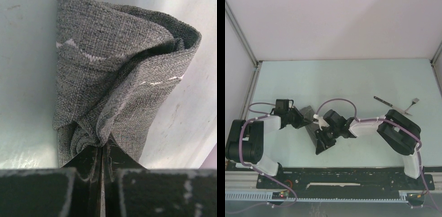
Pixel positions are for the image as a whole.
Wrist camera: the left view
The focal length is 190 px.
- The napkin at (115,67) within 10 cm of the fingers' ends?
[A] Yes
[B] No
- [A] Yes
